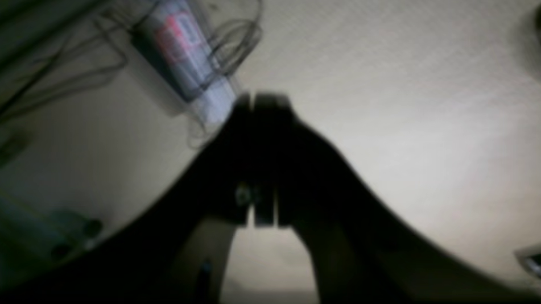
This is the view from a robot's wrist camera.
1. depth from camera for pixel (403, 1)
59.3 cm.
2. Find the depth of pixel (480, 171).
84.9 cm.
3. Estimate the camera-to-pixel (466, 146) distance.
80.0 cm.
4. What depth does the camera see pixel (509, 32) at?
60.4 cm.
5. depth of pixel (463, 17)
59.8 cm.
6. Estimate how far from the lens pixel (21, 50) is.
30.6 cm.
